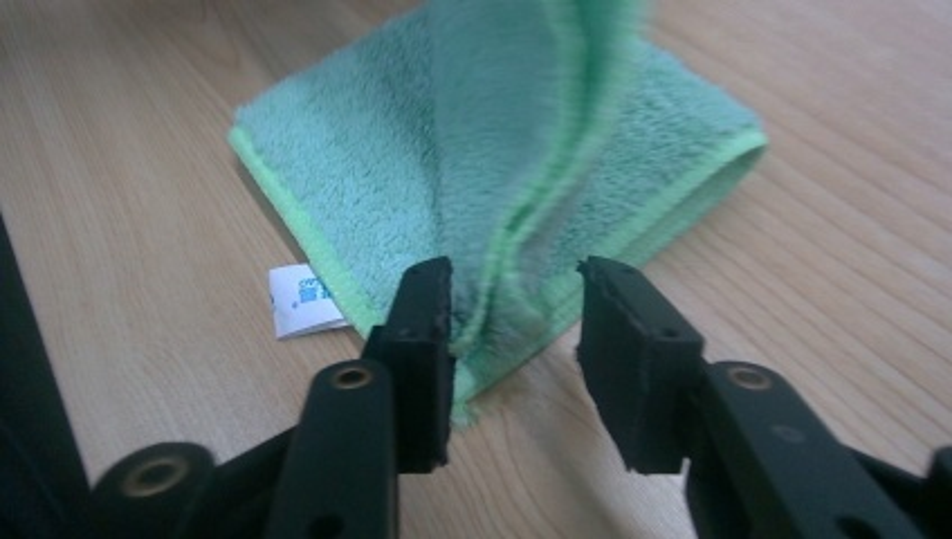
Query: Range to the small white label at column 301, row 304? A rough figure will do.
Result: Around 142 millimeters.
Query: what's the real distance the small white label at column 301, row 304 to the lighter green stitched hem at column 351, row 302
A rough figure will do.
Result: Around 17 millimeters.
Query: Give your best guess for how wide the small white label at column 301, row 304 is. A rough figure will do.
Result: Around 17 millimeters.
